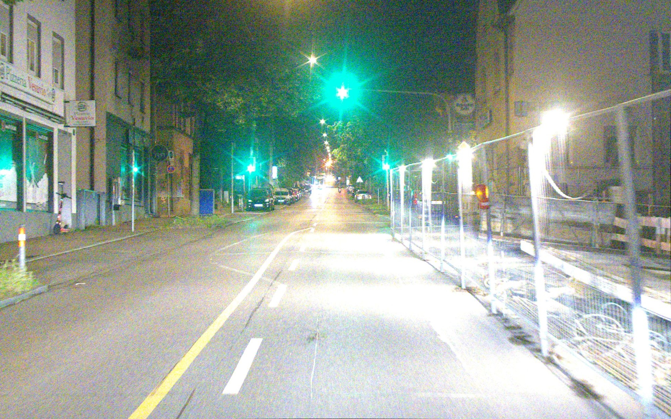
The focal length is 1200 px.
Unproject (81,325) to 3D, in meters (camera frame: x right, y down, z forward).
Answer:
(-2.83, 1.35, 13.45)

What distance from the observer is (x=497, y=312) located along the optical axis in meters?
14.4

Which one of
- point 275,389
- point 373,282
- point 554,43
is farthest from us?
point 554,43

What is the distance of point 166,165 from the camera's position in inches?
2257

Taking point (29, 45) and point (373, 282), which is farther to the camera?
point (29, 45)

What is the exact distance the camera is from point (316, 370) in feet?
32.5

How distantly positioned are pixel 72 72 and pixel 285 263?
55.4 ft

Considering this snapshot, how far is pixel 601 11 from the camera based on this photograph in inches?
1677

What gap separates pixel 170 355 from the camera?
1086 centimetres

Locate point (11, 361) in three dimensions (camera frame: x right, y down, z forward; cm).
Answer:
(-290, 139, 1078)

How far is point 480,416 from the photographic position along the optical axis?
26.7 ft

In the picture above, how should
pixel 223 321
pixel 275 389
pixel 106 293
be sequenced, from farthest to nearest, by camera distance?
pixel 106 293
pixel 223 321
pixel 275 389

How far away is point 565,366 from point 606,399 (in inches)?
50.3

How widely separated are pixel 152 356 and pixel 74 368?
0.84m

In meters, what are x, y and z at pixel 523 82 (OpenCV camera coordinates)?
(6.90, -4.41, 43.34)

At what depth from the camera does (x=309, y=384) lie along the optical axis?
9.28 m

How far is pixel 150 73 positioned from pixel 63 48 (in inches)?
627

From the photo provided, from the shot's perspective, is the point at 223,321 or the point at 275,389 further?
the point at 223,321

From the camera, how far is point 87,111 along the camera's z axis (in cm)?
3752

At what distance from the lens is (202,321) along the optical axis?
1359 centimetres

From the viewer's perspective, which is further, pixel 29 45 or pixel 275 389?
pixel 29 45

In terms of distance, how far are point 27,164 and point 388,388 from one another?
25.0 meters

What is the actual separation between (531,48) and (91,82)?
16.2 m
